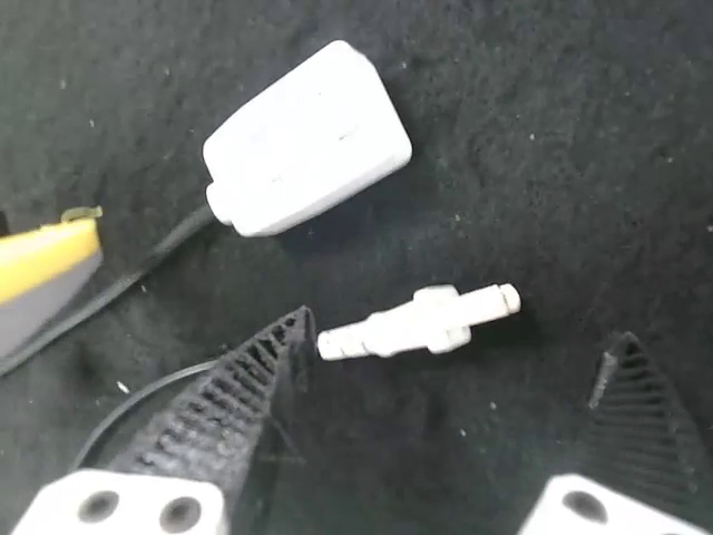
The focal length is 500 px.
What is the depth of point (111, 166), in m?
0.16
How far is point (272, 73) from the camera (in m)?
0.14
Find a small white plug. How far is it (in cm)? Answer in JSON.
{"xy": [419, 322], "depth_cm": 12.1}
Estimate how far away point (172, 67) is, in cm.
15.5
